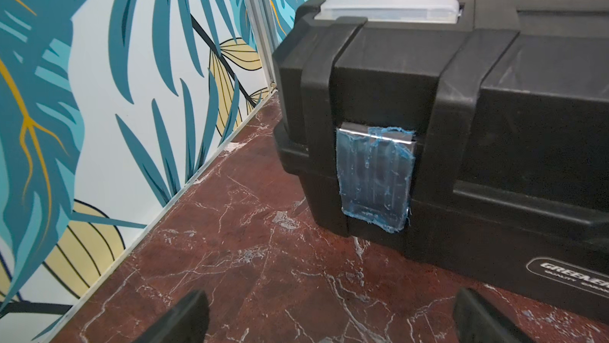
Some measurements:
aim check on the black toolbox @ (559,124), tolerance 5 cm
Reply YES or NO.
NO
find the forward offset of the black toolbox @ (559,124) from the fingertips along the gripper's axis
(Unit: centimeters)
Estimated 3.9 cm.
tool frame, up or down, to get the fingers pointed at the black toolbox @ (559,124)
Go up.
